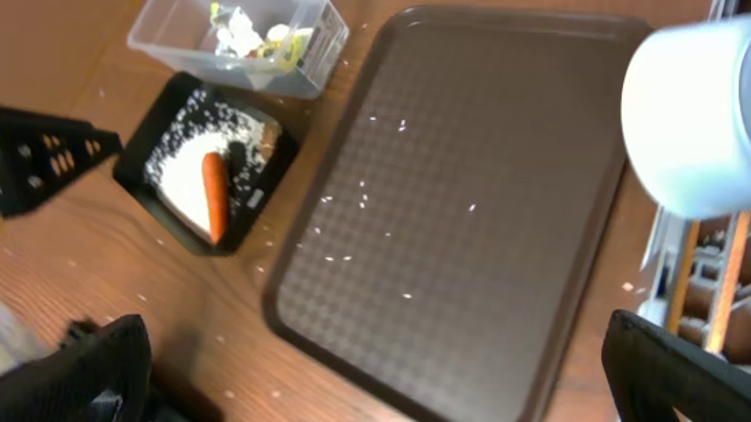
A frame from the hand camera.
Q1. How much do I need to move up or down, in my own frame, to center the gripper on the small white cup at [720, 87]?
A1. Up by 28 millimeters.

Q2. Sideways, where's the small white cup at [720, 87] compared to the fingertips?
A2. Right by 165 millimeters.

Q3. Depth reading at the small white cup at [720, 87]?
A3. 212 millimeters.

